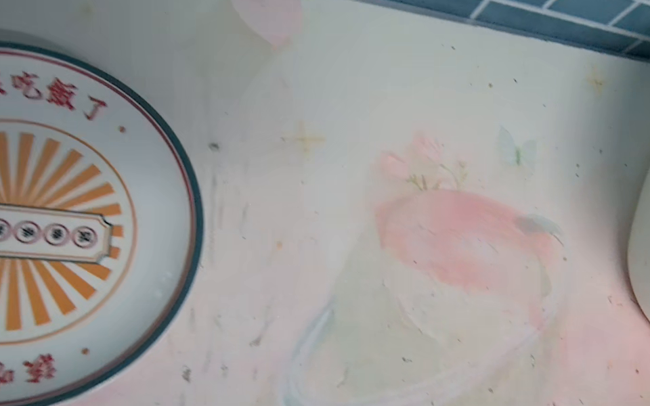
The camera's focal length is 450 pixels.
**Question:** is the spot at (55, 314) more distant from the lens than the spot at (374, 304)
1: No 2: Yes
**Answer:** 1

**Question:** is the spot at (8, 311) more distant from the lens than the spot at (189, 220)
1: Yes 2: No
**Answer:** 2

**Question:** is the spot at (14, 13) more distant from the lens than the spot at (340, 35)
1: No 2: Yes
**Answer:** 1

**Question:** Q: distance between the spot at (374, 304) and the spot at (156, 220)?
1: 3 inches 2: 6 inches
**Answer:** 2

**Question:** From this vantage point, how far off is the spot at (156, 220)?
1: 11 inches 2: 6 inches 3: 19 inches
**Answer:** 1

